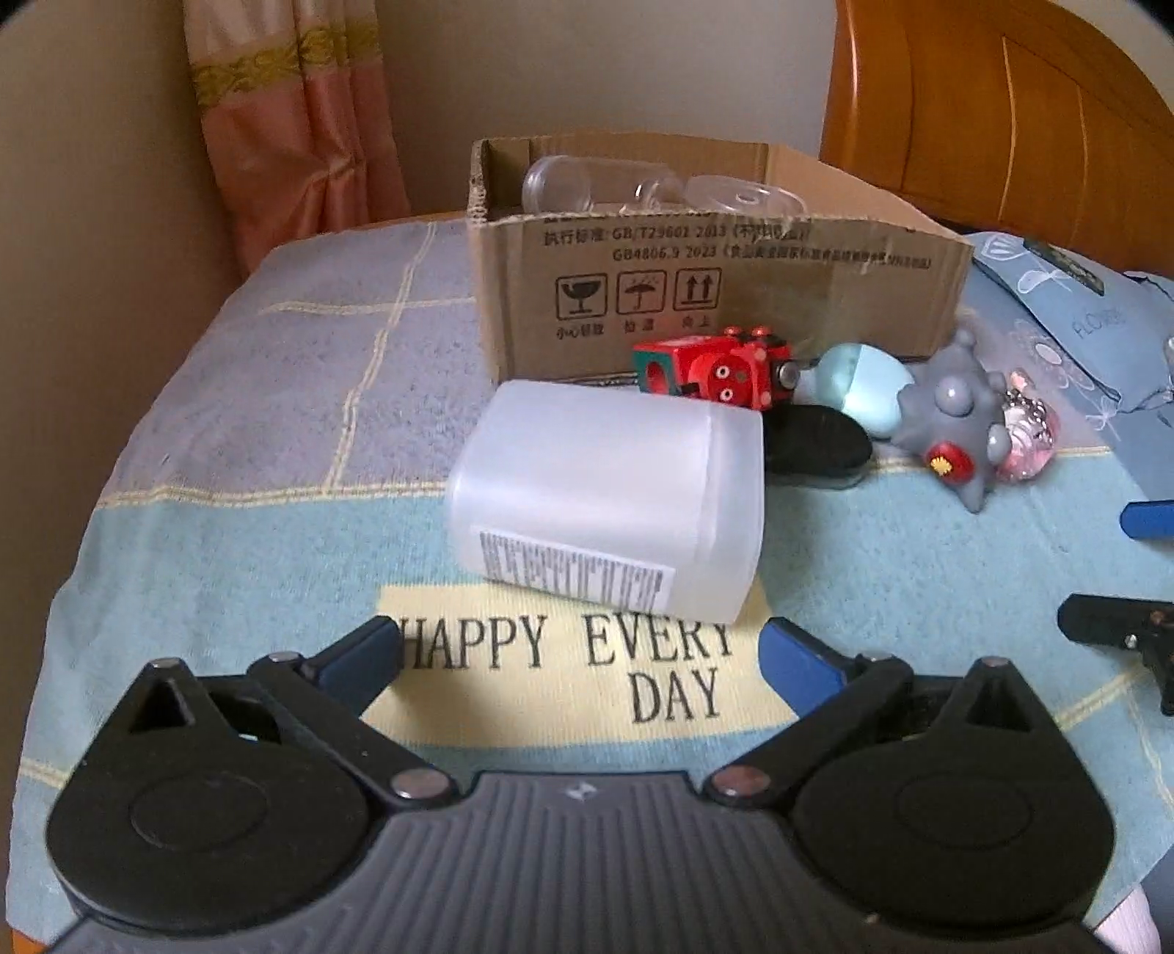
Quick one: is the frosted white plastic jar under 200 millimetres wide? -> yep
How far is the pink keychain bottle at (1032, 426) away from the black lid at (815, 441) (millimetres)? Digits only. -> 116
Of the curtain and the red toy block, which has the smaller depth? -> red toy block
